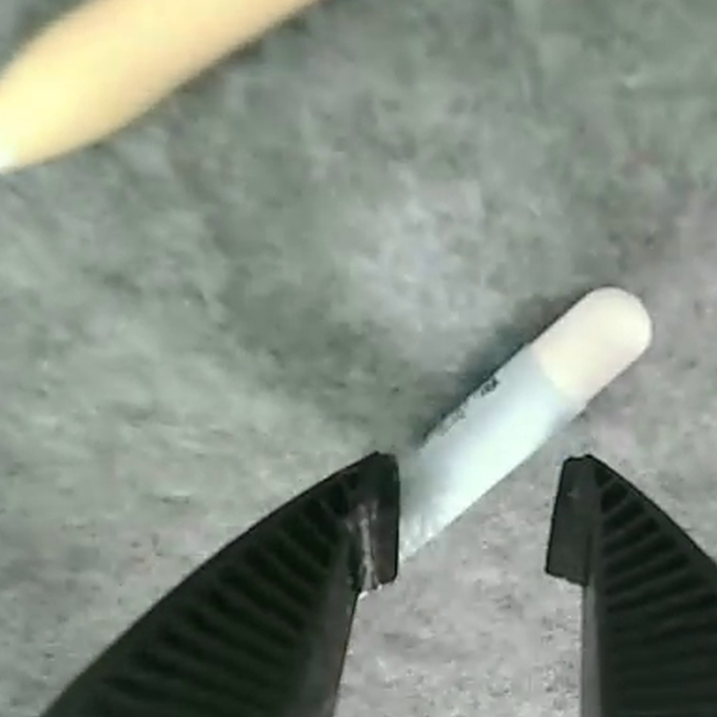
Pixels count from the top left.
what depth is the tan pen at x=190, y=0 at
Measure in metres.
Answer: about 0.081 metres
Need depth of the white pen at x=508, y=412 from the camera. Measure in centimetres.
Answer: about 11.7 centimetres
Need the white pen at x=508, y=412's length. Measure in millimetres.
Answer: about 46 millimetres
